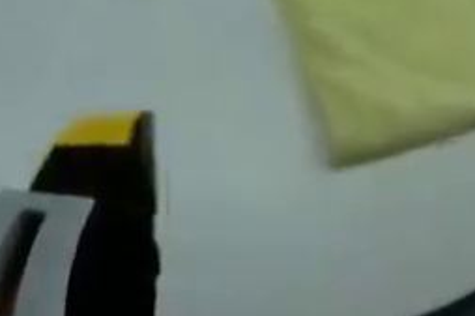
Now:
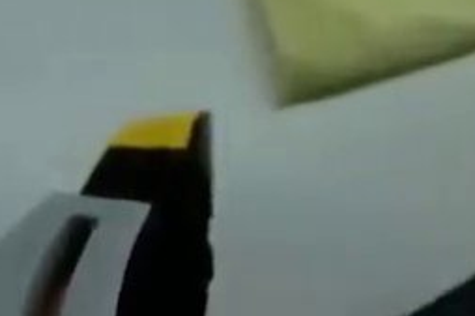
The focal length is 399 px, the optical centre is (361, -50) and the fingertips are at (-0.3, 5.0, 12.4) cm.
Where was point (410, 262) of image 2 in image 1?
[420, 281]
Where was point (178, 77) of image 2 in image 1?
[229, 140]
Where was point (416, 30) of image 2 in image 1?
[435, 114]
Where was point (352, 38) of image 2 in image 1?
[384, 123]
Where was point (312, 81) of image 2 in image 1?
[352, 152]
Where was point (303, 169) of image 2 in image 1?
[342, 213]
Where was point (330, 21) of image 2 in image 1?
[367, 110]
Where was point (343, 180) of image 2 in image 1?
[371, 221]
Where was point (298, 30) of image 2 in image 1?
[343, 115]
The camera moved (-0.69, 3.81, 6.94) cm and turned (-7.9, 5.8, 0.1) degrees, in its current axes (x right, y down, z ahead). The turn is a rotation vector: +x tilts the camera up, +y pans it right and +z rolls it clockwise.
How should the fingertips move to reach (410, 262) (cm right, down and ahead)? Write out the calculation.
Match in image 1: (420, 281)
Lens distortion: too large to triangulate
Depth ~ 14.0 cm
Right of the camera ~ 2.2 cm
Down from the camera ~ 14.3 cm
Offset = (right, down, depth) - fingertips = (2.2, 14.3, 14.0) - (-0.3, 5.0, 12.4) = (2.5, 9.3, 1.6) cm
Is that point where the fingertips would close? no
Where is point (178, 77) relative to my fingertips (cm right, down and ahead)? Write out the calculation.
Match in image 1: (229, 140)
Lens distortion: too large to triangulate
Depth ~ 17.1 cm
Right of the camera ~ -8.8 cm
Down from the camera ~ 6.1 cm
Offset = (right, down, depth) - fingertips = (-8.8, 6.1, 17.1) - (-0.3, 5.0, 12.4) = (-8.5, 1.1, 4.7) cm
Is that point where the fingertips would close? no
